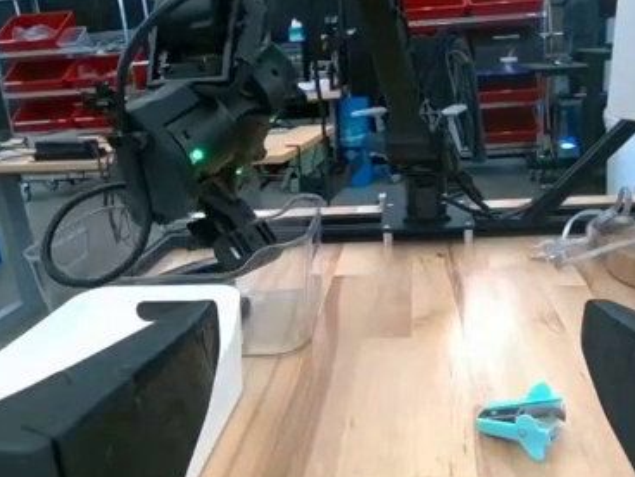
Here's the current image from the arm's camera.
* **closer one (the spot at pixel (x=508, y=405), the spot at pixel (x=363, y=127)):** spot at pixel (x=508, y=405)
* **the spot at pixel (x=530, y=158) z-depth (millimetres):** 4481
* **estimated depth of the spot at pixel (x=266, y=320) (millimetres):** 537
* **distance the spot at pixel (x=508, y=405) to the spot at pixel (x=21, y=199) (millimetres):** 2931
